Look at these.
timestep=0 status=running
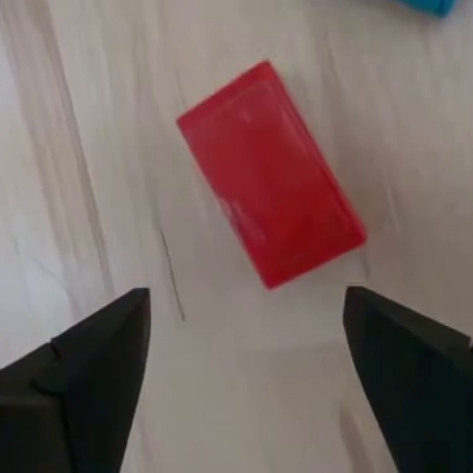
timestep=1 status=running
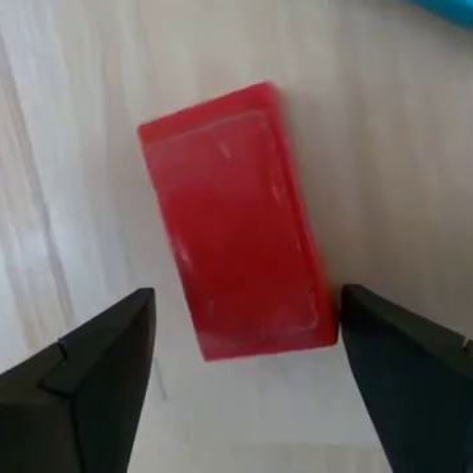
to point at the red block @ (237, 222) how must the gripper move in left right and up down 0.005 m to the left, 0.026 m up
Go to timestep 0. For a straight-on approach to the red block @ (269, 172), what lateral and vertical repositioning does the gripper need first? 0.006 m to the right, 0.028 m up
